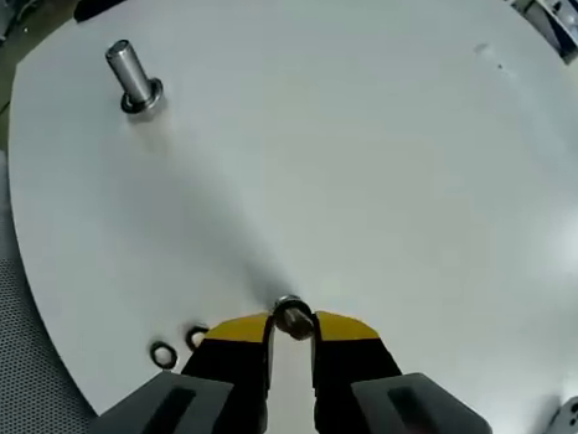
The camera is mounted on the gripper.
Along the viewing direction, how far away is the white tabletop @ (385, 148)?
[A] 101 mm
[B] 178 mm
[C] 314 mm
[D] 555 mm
[B]
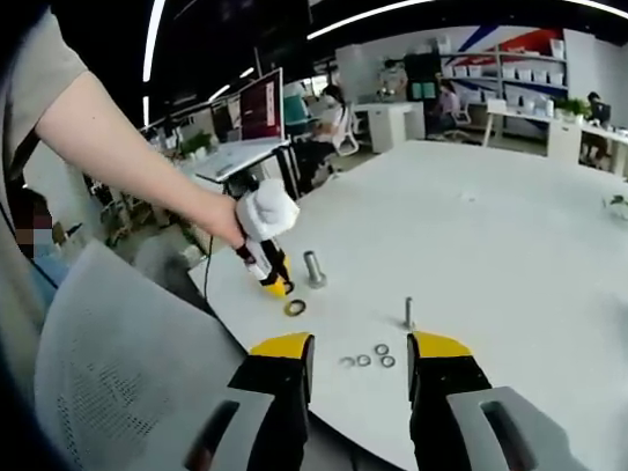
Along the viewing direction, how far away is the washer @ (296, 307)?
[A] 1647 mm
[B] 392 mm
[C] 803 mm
[B]
